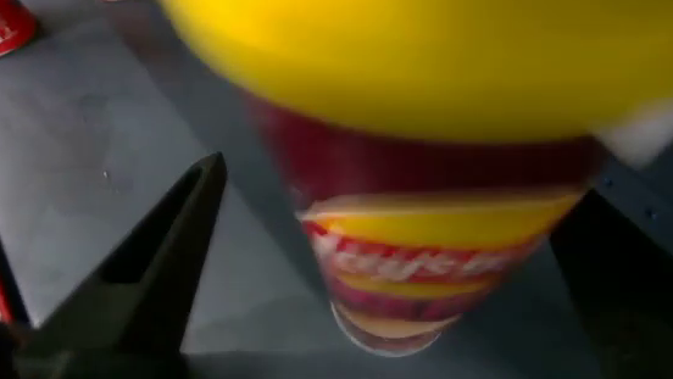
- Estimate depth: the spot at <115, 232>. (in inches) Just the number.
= 9.8
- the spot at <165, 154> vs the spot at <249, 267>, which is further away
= spot at <165, 154>
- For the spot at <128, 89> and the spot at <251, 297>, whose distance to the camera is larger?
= spot at <128, 89>
